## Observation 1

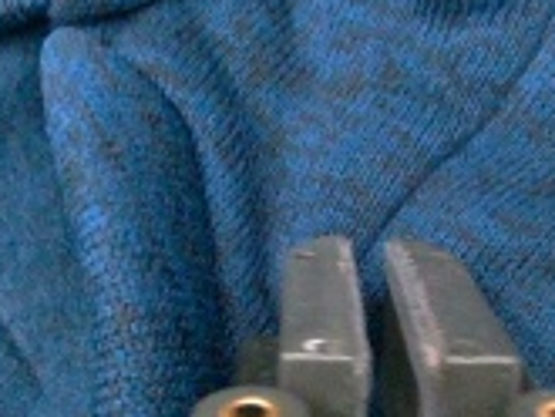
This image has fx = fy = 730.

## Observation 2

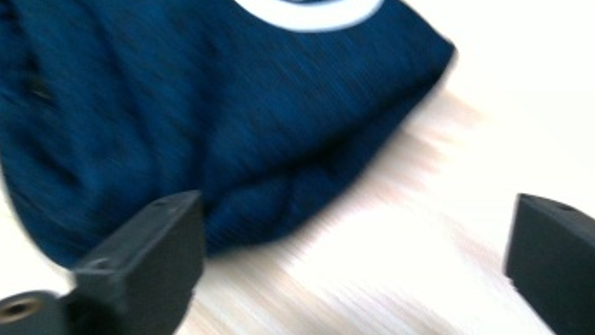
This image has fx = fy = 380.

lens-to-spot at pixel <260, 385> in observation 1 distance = 78 millimetres
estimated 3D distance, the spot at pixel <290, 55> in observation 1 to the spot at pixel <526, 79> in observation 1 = 35 millimetres
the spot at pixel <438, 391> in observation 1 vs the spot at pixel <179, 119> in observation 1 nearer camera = the spot at pixel <438, 391> in observation 1
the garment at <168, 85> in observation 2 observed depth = 137 millimetres
